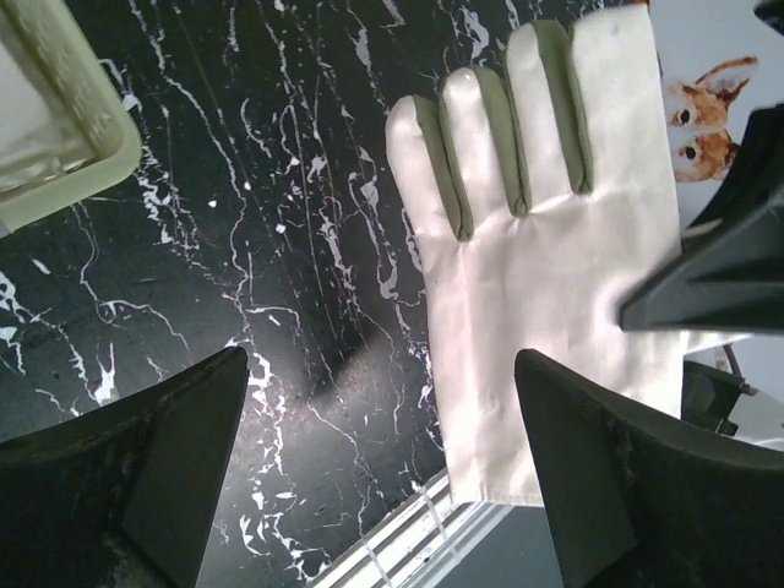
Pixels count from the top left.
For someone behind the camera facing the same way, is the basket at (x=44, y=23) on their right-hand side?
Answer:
no
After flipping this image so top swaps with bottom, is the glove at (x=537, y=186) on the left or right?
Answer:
right
